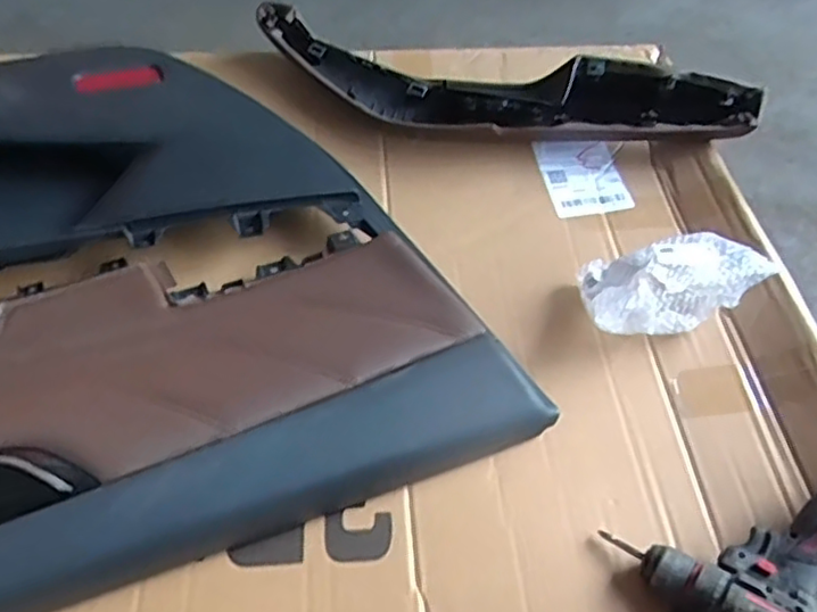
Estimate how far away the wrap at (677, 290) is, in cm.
76.0
